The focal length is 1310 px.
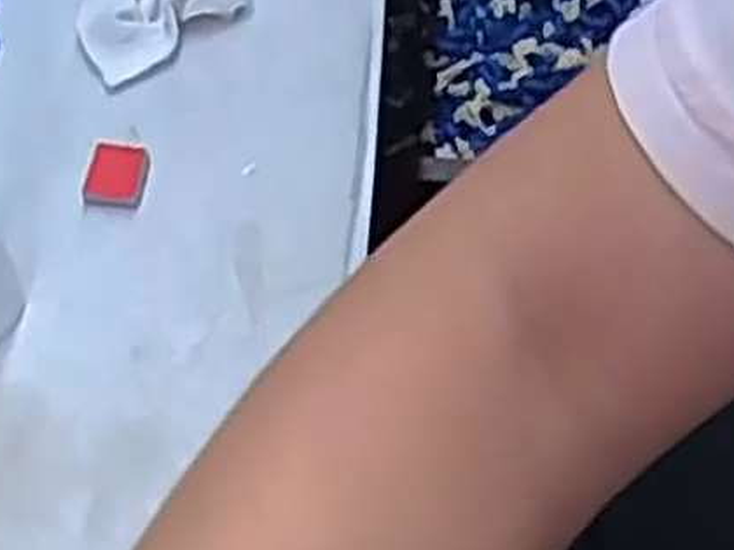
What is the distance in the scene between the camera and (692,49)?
262mm

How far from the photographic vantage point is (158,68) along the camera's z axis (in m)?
0.465

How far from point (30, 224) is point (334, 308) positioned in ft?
0.515

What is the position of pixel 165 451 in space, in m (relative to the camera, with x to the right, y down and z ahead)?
(-0.056, 0.049, 0.367)

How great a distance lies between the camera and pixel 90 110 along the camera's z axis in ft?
1.479

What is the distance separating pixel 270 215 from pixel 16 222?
81 mm

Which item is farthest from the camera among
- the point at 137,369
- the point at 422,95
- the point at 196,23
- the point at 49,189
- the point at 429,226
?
the point at 422,95

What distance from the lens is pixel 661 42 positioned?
0.882 ft

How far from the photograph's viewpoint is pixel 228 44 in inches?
18.59

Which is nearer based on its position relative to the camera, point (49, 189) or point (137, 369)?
point (137, 369)

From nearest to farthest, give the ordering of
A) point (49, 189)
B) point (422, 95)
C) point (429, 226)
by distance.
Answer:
point (429, 226) < point (49, 189) < point (422, 95)

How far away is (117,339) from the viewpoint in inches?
15.34

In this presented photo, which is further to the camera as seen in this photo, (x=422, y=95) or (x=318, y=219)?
(x=422, y=95)

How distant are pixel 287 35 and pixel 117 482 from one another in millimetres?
185

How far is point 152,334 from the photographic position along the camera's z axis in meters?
0.391

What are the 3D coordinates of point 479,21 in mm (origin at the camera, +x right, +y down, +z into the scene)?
(71, -159, 811)

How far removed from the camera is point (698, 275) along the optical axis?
272 millimetres

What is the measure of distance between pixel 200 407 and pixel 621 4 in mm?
543

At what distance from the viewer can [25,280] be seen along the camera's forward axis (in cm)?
40.3

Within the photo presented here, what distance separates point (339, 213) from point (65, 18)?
14.1 centimetres

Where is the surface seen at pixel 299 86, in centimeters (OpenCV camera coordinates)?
(-2.3, -6.5, 44.9)

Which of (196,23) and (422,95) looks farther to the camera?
(422,95)

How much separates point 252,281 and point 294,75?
0.088m
